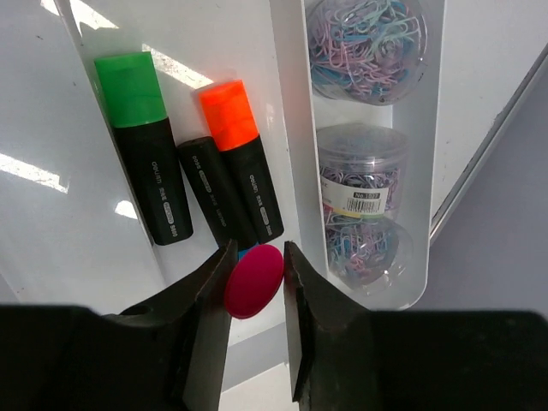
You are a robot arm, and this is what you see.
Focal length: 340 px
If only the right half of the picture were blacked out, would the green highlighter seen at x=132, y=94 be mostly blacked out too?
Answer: No.
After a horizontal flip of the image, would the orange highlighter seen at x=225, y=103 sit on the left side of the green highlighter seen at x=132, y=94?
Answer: Yes.
